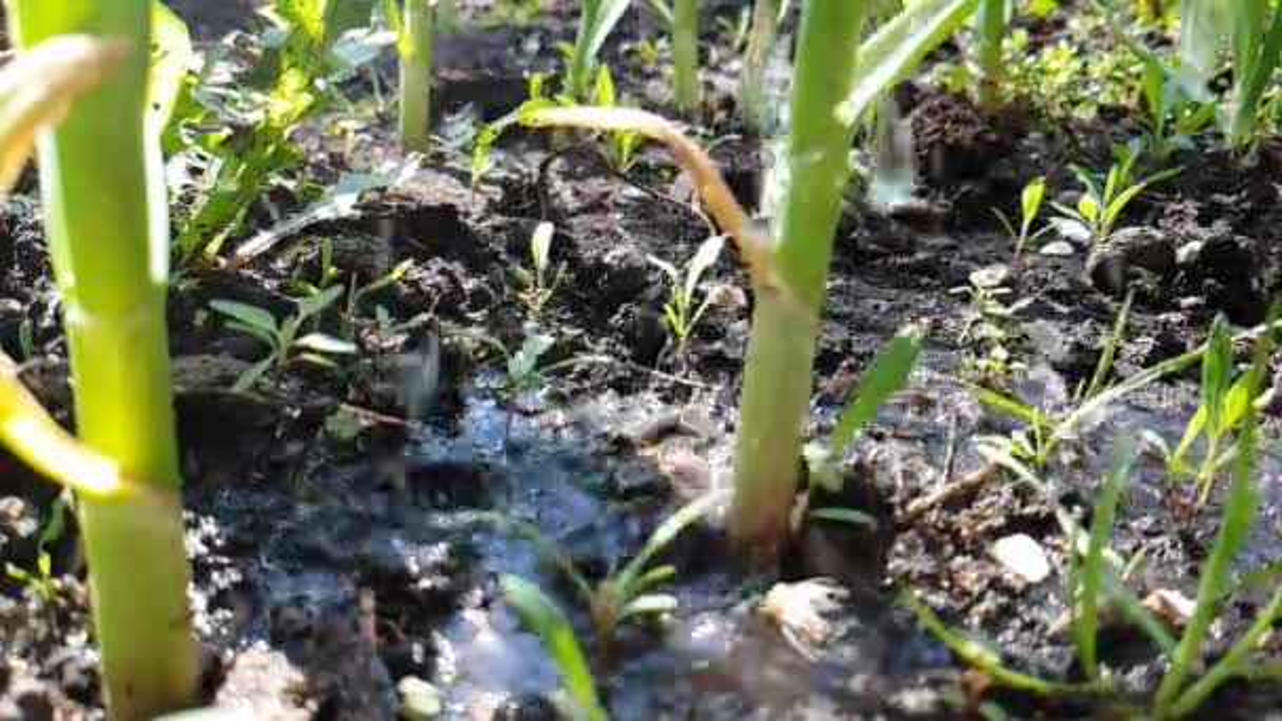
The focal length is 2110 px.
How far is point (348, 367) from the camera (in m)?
0.418
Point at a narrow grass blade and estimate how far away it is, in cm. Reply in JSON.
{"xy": [1224, 540], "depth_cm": 31.8}
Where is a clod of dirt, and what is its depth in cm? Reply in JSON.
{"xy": [1131, 258], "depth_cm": 48.6}
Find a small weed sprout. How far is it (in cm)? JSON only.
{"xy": [627, 578], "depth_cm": 34.7}
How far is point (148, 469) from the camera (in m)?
0.302
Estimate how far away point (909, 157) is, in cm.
54.9
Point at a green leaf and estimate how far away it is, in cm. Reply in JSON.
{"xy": [1099, 557], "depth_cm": 32.0}
